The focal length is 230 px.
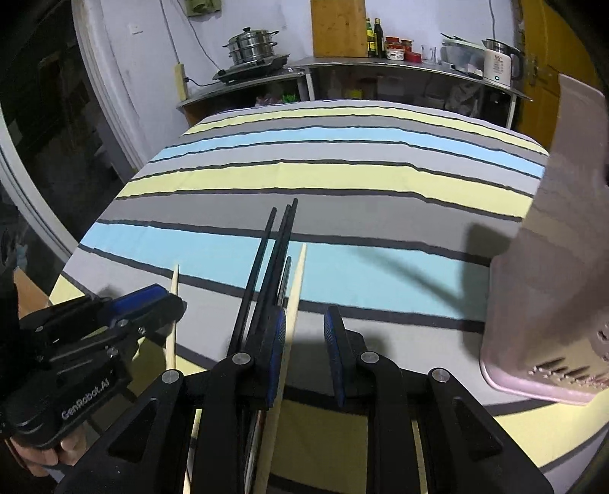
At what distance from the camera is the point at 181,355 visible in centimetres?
12.7

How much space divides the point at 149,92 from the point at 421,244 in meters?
1.339

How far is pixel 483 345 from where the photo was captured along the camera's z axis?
0.319 feet

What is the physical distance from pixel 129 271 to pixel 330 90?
1.347 meters

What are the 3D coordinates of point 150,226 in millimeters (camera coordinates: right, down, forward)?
(-169, -32, 219)

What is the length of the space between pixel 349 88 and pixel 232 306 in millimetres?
1382

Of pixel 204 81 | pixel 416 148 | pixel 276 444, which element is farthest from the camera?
pixel 204 81

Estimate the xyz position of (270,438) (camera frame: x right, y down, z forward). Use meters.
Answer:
(-0.016, 0.093, 0.091)

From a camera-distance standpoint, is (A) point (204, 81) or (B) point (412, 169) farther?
(A) point (204, 81)

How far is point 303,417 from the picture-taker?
3.80 inches

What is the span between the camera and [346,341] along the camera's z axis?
0.089m

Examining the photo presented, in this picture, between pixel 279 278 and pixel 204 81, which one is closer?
pixel 279 278

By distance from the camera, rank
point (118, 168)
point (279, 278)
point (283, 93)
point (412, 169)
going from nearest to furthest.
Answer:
point (279, 278)
point (412, 169)
point (283, 93)
point (118, 168)

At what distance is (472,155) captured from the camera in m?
0.211

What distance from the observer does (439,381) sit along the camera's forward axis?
0.200ft

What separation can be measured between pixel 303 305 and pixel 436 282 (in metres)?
0.084

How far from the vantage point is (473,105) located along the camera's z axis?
34.21 inches

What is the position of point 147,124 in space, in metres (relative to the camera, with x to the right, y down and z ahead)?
(-0.796, -0.666, 0.861)

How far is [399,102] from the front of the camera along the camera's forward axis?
1053 mm

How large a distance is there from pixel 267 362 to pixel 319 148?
238 mm

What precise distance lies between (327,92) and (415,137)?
1.146 m

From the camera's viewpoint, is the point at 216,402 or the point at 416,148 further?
the point at 416,148

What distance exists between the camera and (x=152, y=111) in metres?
0.847
